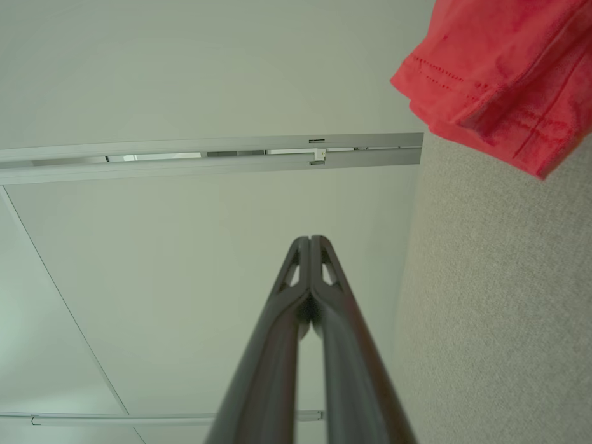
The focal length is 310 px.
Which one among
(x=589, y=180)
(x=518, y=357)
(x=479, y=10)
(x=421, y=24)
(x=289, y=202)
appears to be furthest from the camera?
(x=289, y=202)

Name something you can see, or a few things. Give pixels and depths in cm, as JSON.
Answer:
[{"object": "red garment", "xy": [530, 67], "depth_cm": 8.6}]

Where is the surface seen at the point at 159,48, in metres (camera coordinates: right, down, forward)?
(-0.149, -0.189, 0.337)

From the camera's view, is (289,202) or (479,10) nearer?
(479,10)

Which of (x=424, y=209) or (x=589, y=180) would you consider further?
(x=424, y=209)

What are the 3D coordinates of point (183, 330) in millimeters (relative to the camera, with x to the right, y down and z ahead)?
(-186, 179, 523)

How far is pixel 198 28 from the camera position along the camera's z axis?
33.0 cm

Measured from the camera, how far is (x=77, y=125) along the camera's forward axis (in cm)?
36.8

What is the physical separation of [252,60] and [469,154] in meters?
0.252

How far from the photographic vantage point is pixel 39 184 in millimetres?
400

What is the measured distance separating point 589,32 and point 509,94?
0.025 meters

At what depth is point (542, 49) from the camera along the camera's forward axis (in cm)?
8.3

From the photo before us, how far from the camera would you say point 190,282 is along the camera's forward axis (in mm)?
479

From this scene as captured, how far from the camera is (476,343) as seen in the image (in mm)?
217

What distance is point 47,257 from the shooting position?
453mm

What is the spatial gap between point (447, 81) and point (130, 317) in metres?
0.550

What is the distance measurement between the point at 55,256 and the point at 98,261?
6.1 cm

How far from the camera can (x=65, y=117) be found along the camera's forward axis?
14.34 inches
